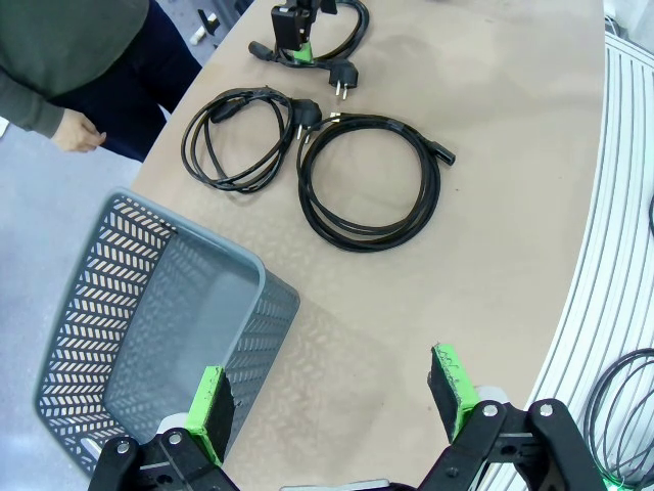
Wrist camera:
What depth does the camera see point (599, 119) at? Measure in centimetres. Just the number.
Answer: 37.1
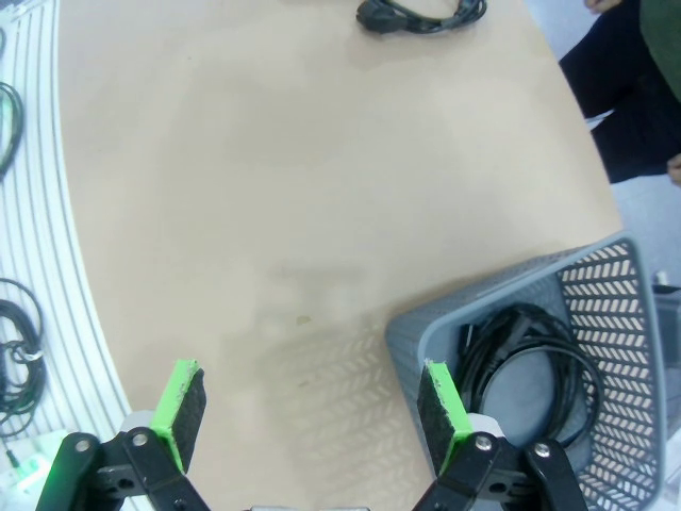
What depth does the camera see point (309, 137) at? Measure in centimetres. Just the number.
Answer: 35.4
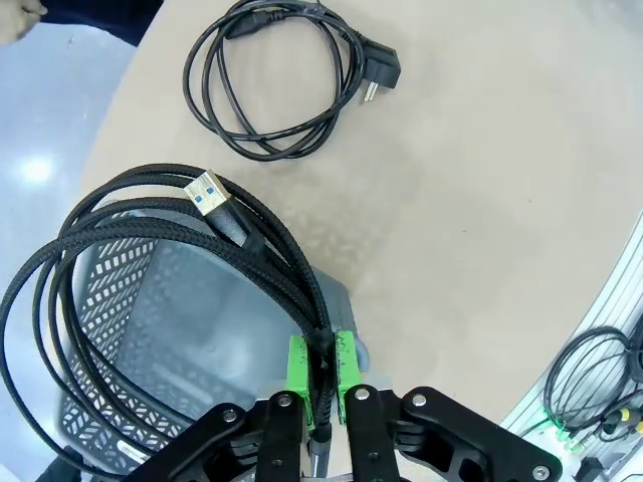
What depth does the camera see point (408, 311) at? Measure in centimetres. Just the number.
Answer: 36.7
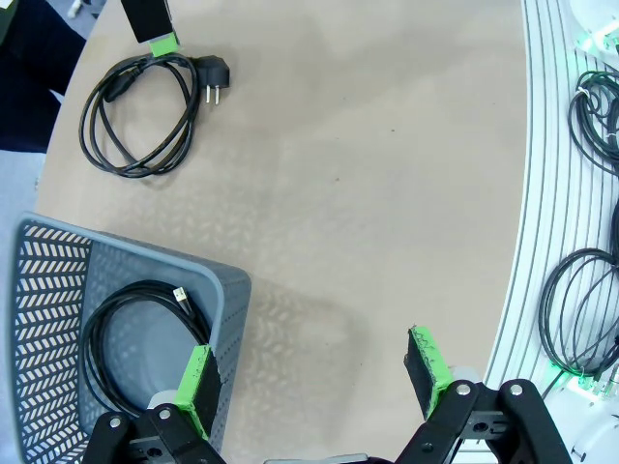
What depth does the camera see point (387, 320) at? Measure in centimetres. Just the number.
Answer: 34.5
